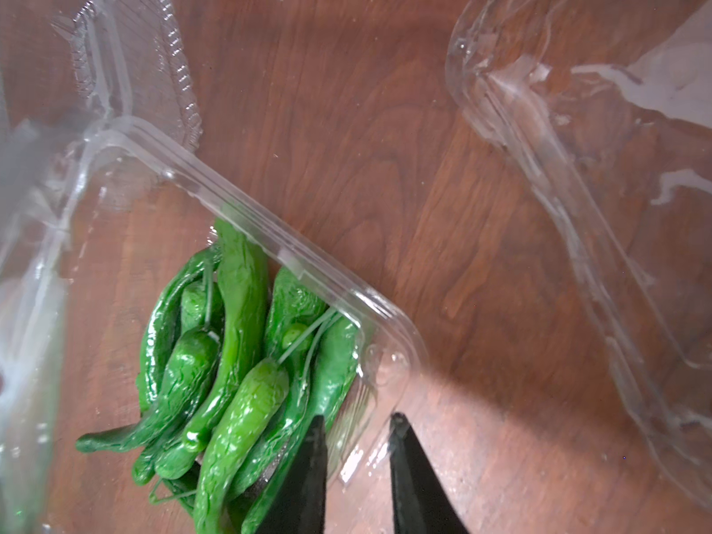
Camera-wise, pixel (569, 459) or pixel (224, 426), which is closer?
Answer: Pixel (569, 459)
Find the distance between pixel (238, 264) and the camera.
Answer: ~145 millimeters
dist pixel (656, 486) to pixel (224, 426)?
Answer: ~157 millimeters
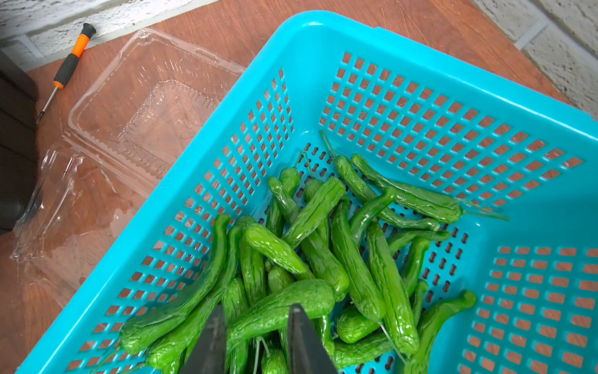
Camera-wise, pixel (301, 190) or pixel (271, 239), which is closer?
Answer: Pixel (271, 239)
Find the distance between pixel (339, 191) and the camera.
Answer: ~232 millimeters
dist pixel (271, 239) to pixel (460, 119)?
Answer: ~155 millimeters
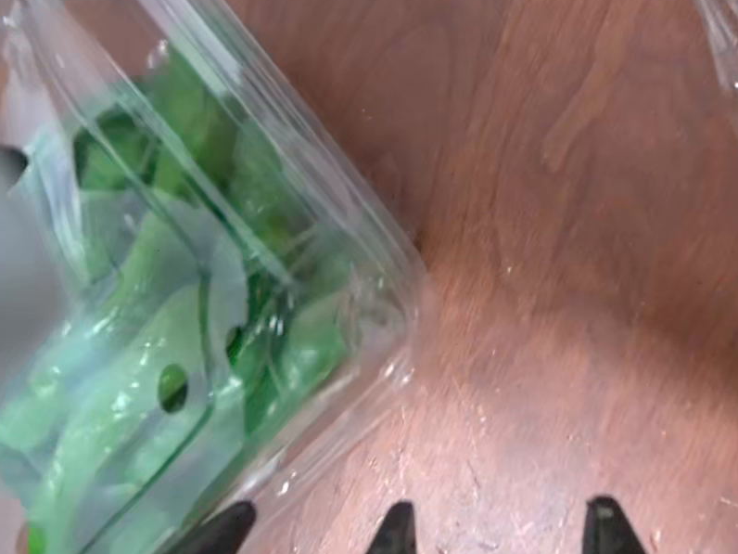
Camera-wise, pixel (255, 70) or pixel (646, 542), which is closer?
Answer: Pixel (646, 542)
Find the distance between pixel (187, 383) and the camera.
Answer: ~175 millimeters
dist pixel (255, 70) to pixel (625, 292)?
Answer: ~120 millimeters
